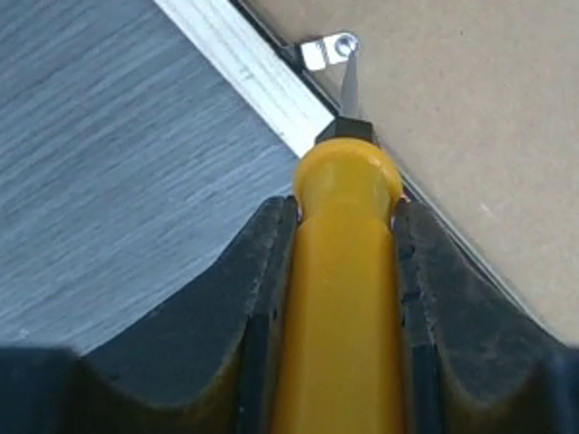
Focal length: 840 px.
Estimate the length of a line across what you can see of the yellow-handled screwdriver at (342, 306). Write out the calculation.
True size ≈ 1.3 cm
Edges: (285, 306), (397, 306)
Size in the image = 397 - 285 = 112 px
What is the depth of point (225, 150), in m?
0.25
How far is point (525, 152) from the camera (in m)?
0.24
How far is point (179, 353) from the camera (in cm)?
7.3
